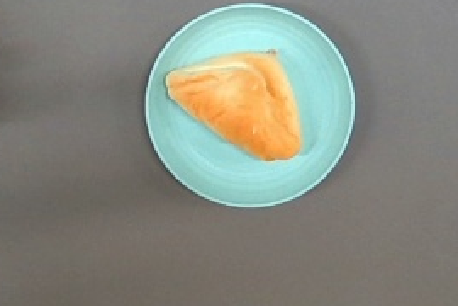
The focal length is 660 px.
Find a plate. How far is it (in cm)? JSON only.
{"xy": [206, 164], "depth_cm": 65.1}
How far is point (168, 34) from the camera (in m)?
0.632
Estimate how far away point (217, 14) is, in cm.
61.9
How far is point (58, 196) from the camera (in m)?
0.677
